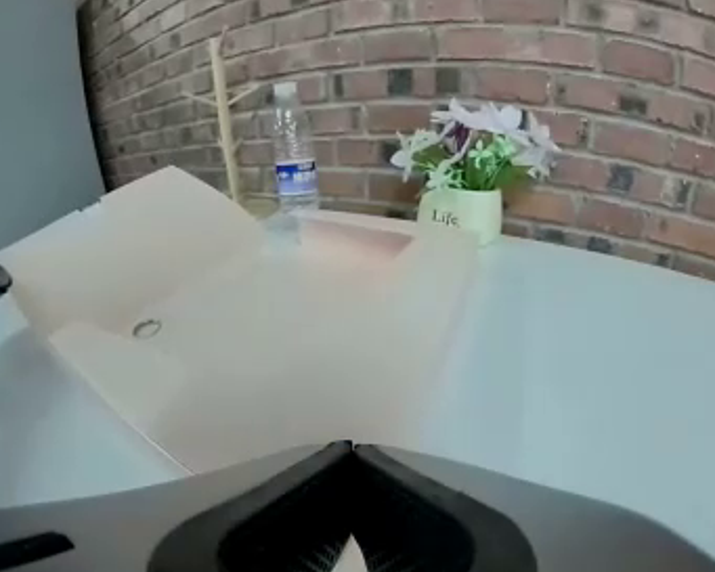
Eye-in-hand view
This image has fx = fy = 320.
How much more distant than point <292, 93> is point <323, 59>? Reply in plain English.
0.079 metres behind.
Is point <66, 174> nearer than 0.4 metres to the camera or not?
nope
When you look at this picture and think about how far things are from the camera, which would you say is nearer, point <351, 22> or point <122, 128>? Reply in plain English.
Point <351, 22> is nearer.
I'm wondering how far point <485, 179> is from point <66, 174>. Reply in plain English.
Around 1.123 metres, point to point.
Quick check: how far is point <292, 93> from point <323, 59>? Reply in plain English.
0.150 metres
